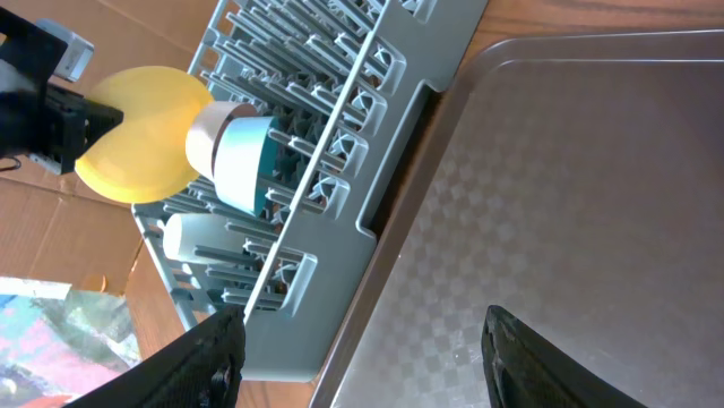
Current distance from fingertips to the brown tray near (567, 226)? I need it in m.
Distance from the fingertips to the brown tray: 0.205 metres.
Which direction, left or right, aligns the end effector with the cup near (247, 151)?
The lateral correction needed for the cup near (247, 151) is to the left.
Teleop check — nudging the hand 0.7 metres forward, would it still be short of the cup near (247, 151)? Return a boolean.
false
